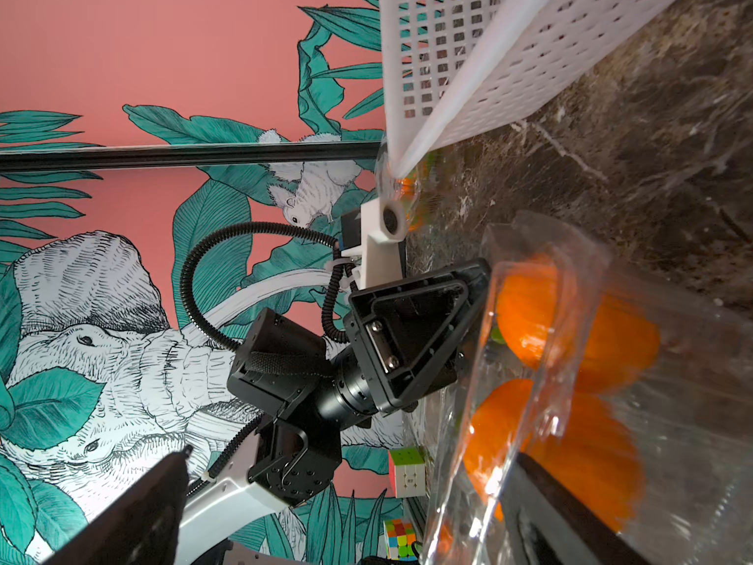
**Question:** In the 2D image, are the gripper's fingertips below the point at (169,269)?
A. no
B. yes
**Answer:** B

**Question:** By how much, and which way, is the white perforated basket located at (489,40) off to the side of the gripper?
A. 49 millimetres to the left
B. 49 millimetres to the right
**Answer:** B

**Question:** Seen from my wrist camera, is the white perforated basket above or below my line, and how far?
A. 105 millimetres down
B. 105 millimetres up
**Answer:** B

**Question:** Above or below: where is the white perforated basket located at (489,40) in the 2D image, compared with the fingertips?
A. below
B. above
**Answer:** B

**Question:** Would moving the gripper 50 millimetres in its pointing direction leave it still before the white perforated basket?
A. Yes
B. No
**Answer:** A

